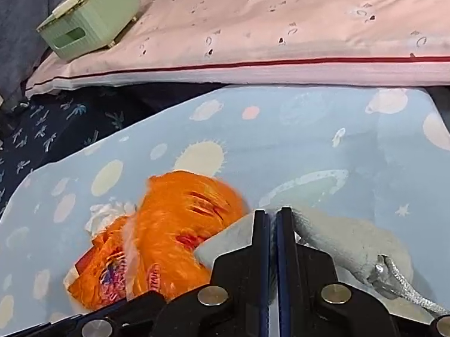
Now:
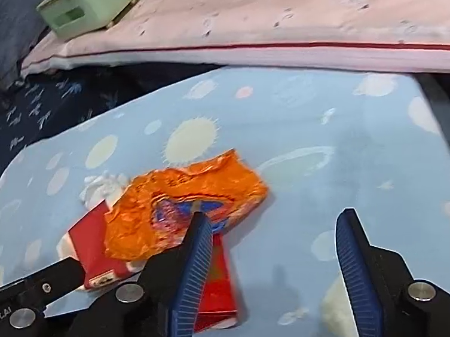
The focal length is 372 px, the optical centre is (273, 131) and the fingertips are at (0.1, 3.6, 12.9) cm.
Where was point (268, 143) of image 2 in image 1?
[278, 166]
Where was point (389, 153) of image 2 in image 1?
[405, 175]
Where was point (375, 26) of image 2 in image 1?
[384, 39]
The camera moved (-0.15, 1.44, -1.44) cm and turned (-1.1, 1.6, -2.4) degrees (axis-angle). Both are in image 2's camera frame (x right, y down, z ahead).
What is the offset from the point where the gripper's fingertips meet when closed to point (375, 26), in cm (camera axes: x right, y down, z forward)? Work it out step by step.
Match in image 1: (384, 39)
Lens distortion: too large to triangulate
Estimated depth ~ 33.2 cm
Right of the camera ~ 9.6 cm
Down from the camera ~ -9.9 cm
From the fingertips = (right, down, depth) - fingertips = (9.6, -9.9, 33.2) - (0.1, 3.6, 12.9) = (9.5, -13.5, 20.3) cm
If I closed now, would that point be between the fingertips? no
